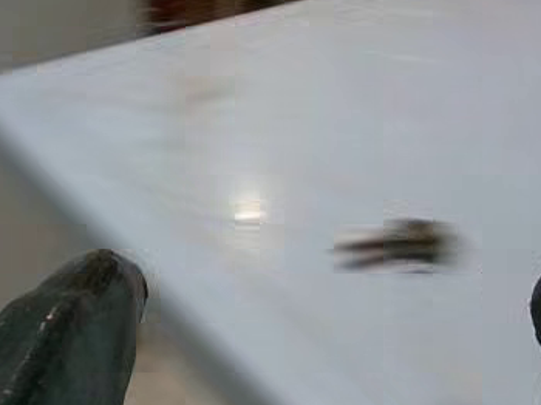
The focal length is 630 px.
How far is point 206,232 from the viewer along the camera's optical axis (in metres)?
0.294

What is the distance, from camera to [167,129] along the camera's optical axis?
38.4 centimetres

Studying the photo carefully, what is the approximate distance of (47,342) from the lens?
70 mm

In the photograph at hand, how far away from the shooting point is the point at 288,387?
0.217m

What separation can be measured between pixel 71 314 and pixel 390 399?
0.526 feet

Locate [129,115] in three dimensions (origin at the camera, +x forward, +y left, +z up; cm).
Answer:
(39.9, 8.8, 5.4)

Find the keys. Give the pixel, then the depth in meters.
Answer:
[396,243], 0.283 meters

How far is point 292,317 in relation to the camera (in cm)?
24.7

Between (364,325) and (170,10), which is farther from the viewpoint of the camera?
(170,10)

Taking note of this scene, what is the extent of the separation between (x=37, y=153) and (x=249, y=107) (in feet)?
0.437

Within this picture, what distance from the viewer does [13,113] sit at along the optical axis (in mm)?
400

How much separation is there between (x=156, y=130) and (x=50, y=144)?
61mm

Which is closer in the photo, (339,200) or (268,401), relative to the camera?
(268,401)

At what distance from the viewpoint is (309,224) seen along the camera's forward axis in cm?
29.9

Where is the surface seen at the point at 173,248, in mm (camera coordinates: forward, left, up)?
(284, 44, -21)

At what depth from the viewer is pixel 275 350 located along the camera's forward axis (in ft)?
0.760

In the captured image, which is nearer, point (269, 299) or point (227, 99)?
point (269, 299)

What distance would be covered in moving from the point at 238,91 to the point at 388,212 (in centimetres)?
16.7
